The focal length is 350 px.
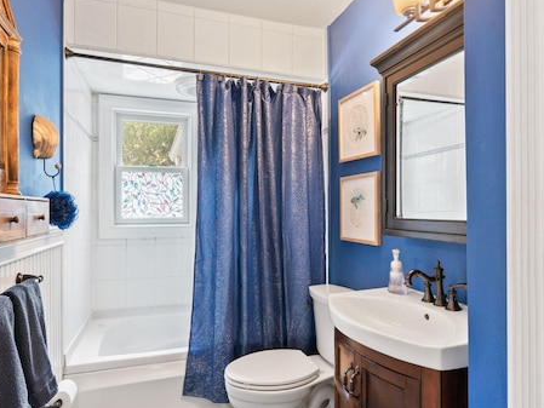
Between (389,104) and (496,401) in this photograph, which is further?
(389,104)

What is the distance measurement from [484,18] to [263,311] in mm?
1751

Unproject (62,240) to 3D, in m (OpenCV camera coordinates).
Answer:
(-1.00, 0.17, 1.70)

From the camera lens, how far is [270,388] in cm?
162

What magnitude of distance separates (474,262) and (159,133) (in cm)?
265

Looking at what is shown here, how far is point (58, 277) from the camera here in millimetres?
1665

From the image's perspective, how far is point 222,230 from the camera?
79.2 inches

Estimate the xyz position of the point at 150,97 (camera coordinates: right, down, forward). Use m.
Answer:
(-0.96, -0.85, 2.83)

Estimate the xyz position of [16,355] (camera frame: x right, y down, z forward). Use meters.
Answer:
(-0.64, 0.38, 0.89)

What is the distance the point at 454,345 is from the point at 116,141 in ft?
8.84

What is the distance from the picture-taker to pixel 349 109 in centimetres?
201

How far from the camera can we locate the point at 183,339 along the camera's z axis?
272 centimetres

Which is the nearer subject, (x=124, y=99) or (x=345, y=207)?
(x=345, y=207)

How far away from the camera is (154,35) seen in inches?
78.9

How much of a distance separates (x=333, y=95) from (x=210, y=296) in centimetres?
145

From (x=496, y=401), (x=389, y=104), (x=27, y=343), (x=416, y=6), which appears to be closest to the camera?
(x=496, y=401)

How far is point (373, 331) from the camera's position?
1.11 metres

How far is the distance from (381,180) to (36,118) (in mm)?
1508

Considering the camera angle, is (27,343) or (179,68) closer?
(27,343)

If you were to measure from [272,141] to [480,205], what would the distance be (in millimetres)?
1456

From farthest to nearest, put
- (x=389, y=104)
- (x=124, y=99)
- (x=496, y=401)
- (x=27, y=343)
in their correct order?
(x=124, y=99), (x=389, y=104), (x=27, y=343), (x=496, y=401)

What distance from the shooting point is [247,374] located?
5.58ft

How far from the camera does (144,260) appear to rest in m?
2.87
